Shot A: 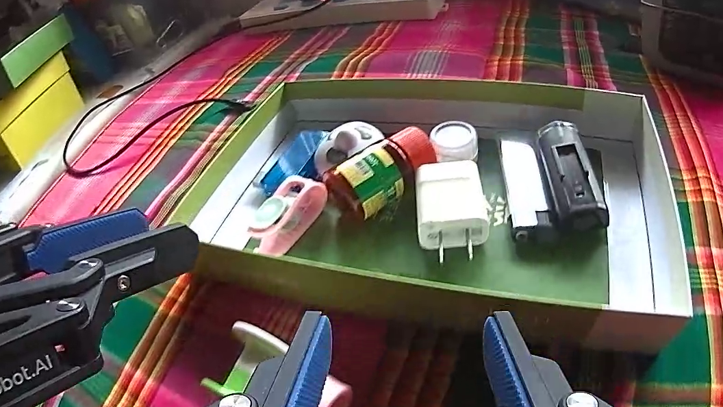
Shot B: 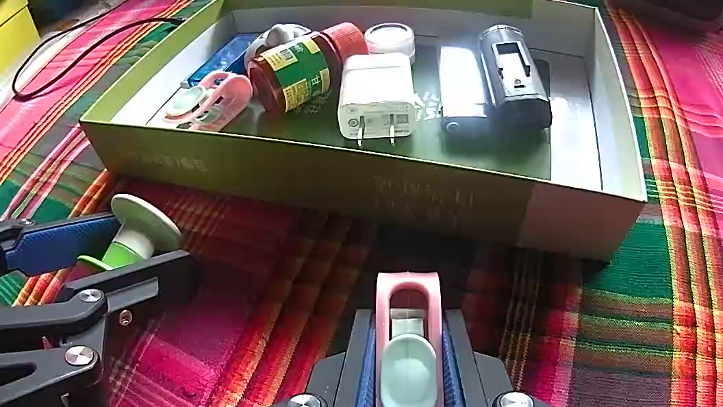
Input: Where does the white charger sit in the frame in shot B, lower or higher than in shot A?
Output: higher
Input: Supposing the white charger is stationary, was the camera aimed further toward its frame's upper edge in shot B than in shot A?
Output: no
